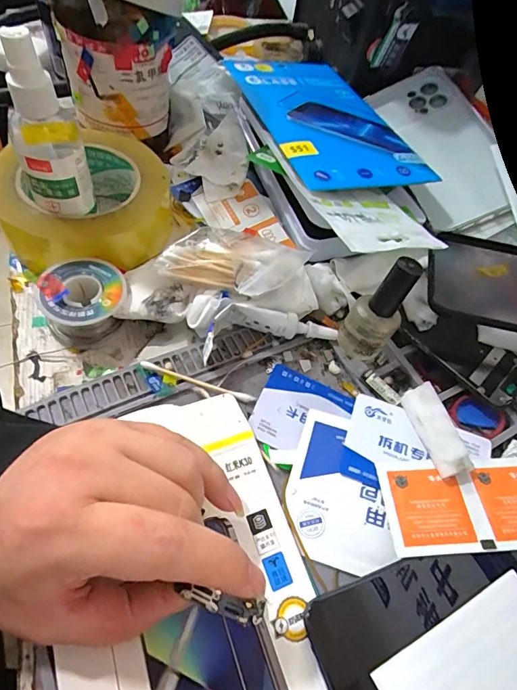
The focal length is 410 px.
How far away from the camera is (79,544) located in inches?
5.46

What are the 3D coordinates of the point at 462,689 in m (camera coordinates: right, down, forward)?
(0.083, 0.141, 0.167)

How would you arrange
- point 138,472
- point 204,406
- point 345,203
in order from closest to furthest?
point 138,472, point 204,406, point 345,203

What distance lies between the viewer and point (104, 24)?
0.28 metres

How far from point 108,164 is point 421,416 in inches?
11.81

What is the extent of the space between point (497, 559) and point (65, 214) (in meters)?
0.33

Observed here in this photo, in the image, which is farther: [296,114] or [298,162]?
[296,114]

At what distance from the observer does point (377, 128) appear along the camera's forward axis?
35.6 cm

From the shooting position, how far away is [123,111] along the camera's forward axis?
1.095 feet

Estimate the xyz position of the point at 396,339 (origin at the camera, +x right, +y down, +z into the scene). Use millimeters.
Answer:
(100, -4, 296)

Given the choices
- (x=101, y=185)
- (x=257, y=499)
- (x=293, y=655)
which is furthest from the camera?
(x=101, y=185)

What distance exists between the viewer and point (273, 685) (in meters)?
0.18

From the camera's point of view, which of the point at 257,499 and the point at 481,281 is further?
the point at 481,281

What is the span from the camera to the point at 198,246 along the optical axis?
0.907 feet

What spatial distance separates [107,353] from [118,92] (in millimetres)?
215

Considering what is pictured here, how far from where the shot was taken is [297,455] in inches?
9.69

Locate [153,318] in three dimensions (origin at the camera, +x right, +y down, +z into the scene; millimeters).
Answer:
(-70, -18, 272)

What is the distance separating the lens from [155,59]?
1.067ft

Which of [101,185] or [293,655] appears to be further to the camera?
[101,185]

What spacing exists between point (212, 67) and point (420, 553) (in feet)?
1.65

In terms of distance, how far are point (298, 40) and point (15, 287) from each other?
48.0 cm

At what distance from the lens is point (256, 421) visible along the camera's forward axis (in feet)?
0.84

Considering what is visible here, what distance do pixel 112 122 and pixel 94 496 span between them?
314mm
